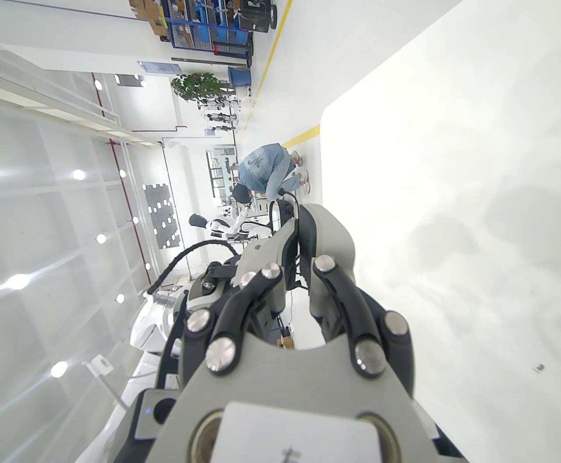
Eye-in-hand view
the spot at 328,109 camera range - 1.6 feet.
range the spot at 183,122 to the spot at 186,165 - 4.0 feet.
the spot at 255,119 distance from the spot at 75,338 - 19.1 feet.
